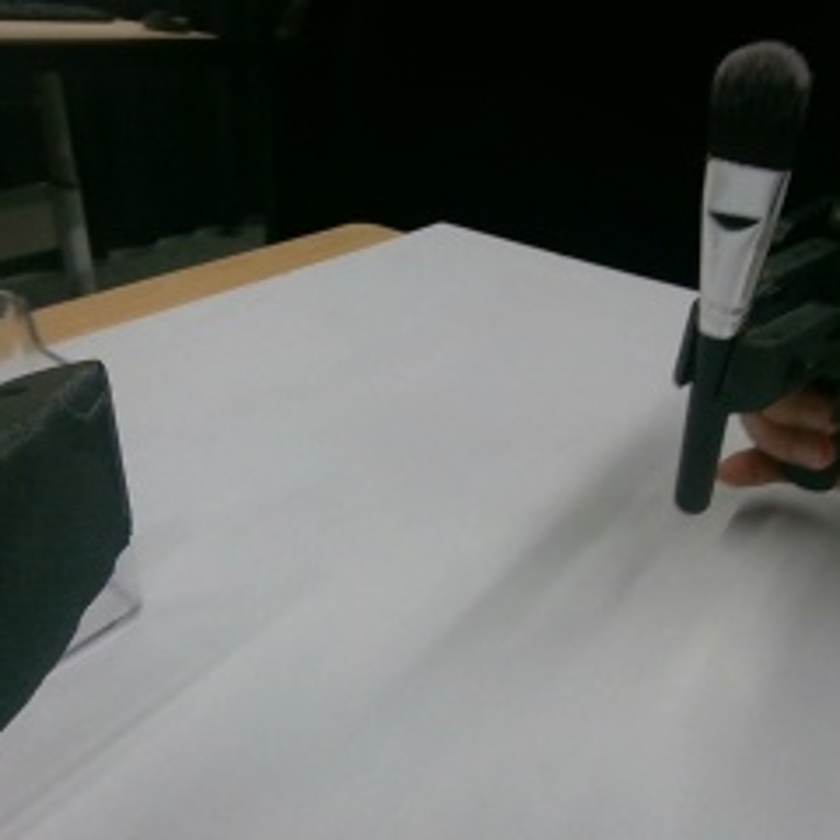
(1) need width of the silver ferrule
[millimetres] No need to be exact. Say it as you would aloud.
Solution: Fifteen millimetres
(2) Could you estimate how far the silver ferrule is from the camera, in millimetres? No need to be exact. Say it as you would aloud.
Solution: One hundred seventy-one millimetres
